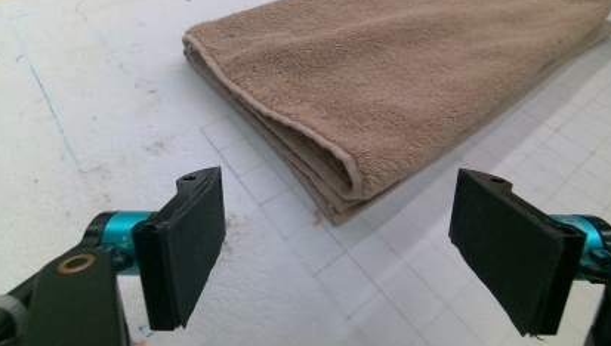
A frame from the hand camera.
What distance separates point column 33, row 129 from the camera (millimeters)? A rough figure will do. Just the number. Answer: 199
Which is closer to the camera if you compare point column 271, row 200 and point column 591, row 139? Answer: point column 271, row 200
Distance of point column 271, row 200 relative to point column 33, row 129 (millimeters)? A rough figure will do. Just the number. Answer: 159
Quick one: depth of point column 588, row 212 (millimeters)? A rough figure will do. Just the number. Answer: 182
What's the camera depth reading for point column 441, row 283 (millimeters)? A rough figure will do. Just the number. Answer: 152
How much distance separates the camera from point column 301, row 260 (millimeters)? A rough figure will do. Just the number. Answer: 155
